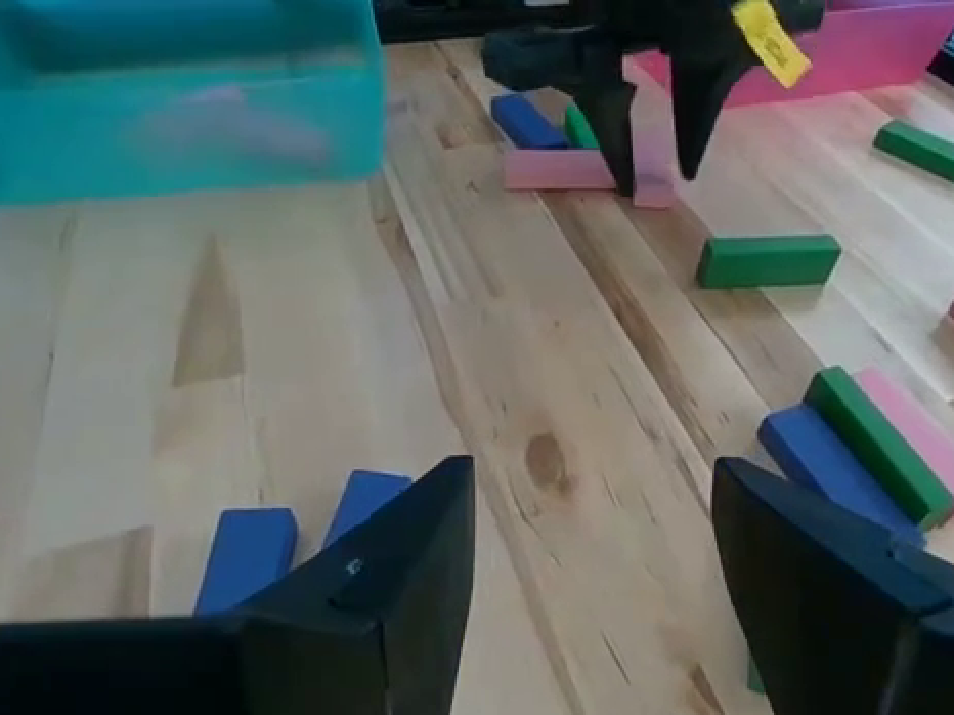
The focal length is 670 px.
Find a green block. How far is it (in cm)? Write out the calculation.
Pixel: (836, 398)
Endpoints: (816, 375), (944, 521)
Span in pixels = √((944 - 816)² + (521 - 375)²) = 194 px
Real span ≈ 7.6 cm
Distance from the camera = focal length × real span / span in pixels = 670 × 7.6 / 194 = 26.2 cm
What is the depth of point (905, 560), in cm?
7.1
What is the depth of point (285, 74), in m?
0.50
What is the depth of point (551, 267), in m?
0.37
